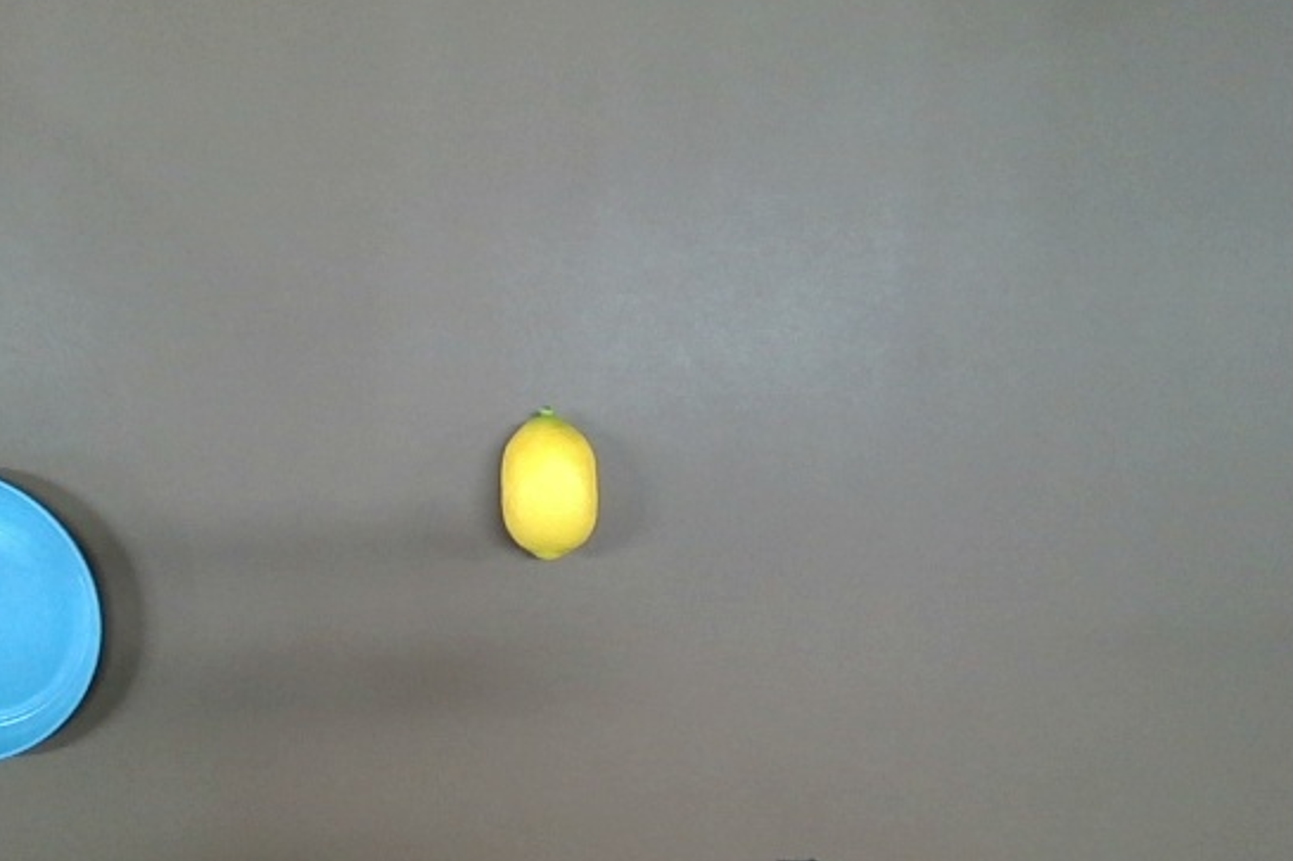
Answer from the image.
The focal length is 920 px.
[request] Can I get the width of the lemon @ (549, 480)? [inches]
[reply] ~2.3 inches
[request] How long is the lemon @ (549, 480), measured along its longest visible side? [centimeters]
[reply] ~9.2 centimeters
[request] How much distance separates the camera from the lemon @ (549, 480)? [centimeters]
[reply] ~54.7 centimeters
